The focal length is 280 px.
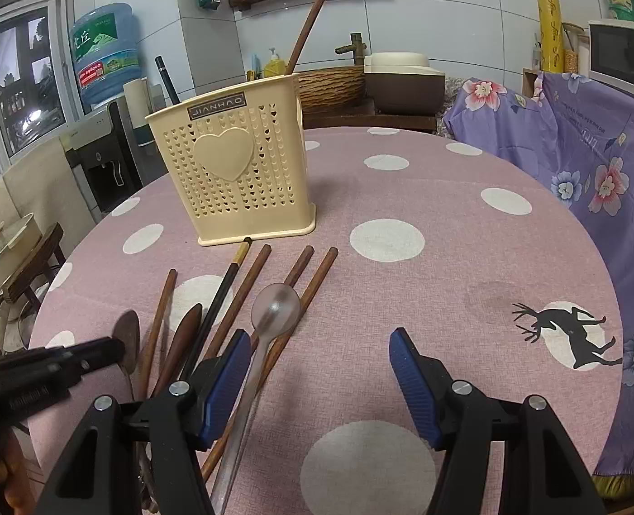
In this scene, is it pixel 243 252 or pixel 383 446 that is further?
pixel 243 252

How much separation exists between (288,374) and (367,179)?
283 millimetres

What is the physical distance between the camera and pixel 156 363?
18.0 cm

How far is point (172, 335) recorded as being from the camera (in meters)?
0.20

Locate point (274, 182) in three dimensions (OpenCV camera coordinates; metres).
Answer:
(-0.039, -0.069, 0.248)

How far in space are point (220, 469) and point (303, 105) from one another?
88.9cm

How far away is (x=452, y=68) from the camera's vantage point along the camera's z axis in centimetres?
87.8

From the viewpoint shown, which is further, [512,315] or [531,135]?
[531,135]

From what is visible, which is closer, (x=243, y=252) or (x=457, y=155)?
(x=243, y=252)

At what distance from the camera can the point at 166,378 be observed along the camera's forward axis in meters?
0.16

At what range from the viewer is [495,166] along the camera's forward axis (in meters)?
0.37

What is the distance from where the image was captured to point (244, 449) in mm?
129

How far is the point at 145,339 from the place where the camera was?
0.657 ft

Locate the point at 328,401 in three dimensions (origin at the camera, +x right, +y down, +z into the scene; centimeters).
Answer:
(0.7, 8.5, 14.9)

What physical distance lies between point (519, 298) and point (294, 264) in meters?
0.20

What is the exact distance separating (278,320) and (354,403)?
74mm

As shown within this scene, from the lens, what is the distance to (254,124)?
0.21 metres

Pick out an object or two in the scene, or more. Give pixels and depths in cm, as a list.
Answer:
- holder (234, 169): 23.7 cm
- counter (455, 250): 23.5 cm
